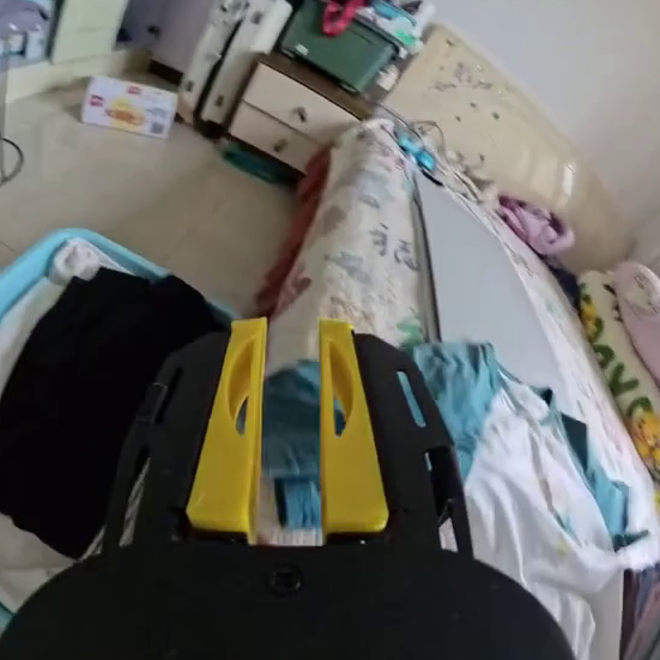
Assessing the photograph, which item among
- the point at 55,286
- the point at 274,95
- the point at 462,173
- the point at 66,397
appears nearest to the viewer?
the point at 66,397

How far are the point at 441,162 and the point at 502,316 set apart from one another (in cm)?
94.9

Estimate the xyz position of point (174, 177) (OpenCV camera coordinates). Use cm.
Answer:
(-57.2, -56.7, 108.6)

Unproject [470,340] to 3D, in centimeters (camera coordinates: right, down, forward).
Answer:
(21.3, 1.7, 49.0)

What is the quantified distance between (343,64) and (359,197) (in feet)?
3.471

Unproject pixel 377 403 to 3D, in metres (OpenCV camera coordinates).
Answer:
(0.013, 0.019, 0.089)

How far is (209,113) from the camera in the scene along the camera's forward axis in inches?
50.86

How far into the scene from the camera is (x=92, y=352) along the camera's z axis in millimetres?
344

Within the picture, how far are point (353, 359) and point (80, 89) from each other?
1.942 m

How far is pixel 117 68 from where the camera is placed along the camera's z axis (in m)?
1.265

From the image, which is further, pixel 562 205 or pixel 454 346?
pixel 562 205

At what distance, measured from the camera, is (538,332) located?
0.762 metres

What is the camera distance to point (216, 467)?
69 mm

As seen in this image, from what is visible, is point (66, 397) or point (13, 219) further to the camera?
point (13, 219)

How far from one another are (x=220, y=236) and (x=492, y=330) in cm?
85.4

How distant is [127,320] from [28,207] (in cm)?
70.7

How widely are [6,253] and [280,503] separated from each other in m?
0.880

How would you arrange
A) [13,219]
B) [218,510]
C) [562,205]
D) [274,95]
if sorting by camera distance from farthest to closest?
[562,205], [274,95], [13,219], [218,510]

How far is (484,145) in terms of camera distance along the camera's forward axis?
1569 millimetres

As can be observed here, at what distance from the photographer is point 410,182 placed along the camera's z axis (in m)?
0.957

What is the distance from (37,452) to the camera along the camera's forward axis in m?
0.255

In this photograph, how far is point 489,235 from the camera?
1.126 meters

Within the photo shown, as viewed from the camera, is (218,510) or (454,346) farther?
(454,346)
